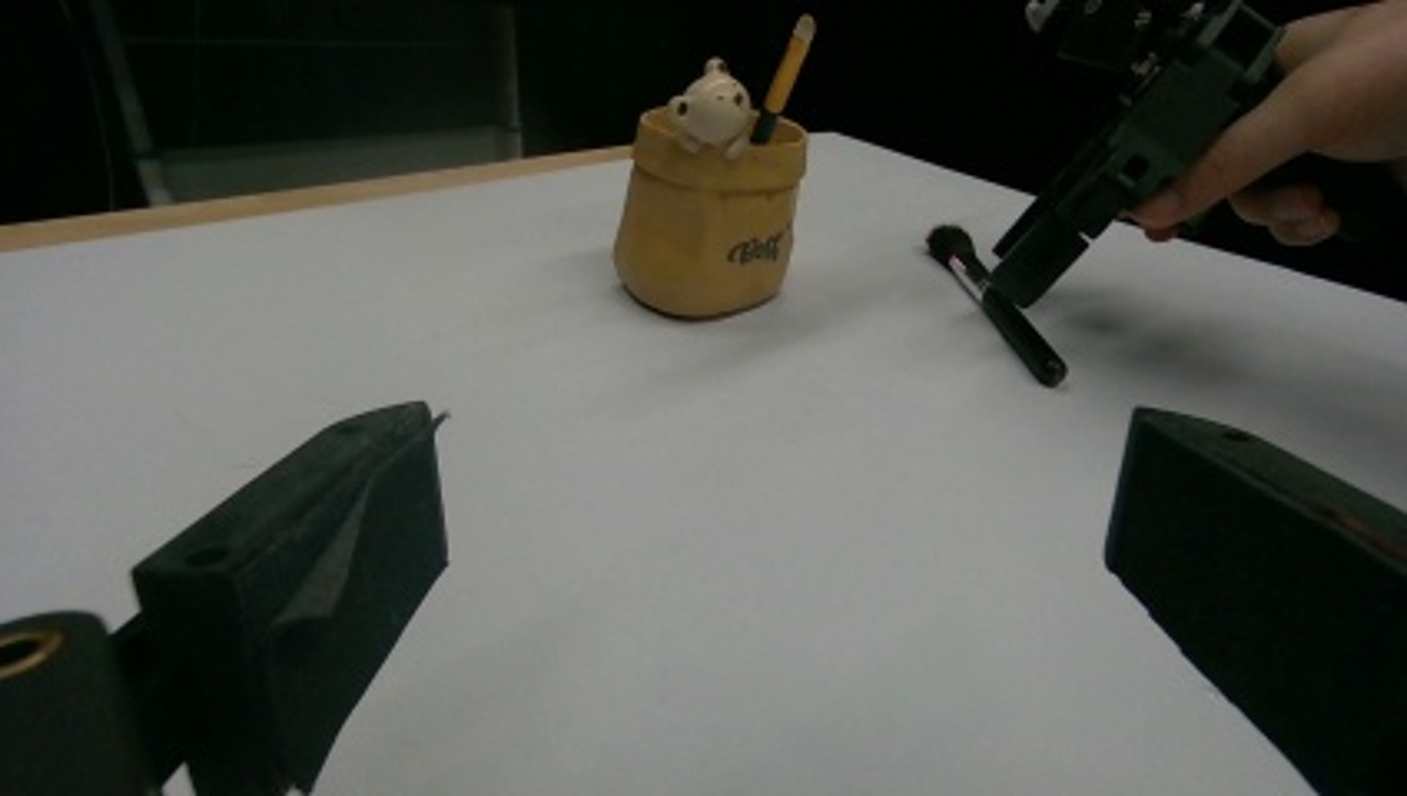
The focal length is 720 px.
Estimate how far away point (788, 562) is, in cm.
20.8
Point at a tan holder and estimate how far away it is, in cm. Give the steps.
Position in the image: (711, 207)
Endpoints: (692, 315), (719, 148)
Size in the image = √((719 - 692)² + (315 - 148)²) = 169 px
Actual size ≈ 7.1 cm
Distance from the camera = focal length · actual size / size in the image = 720 · 7.1 / 169 = 30.2 cm
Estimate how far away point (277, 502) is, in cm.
6.5
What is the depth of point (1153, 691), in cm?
18.3
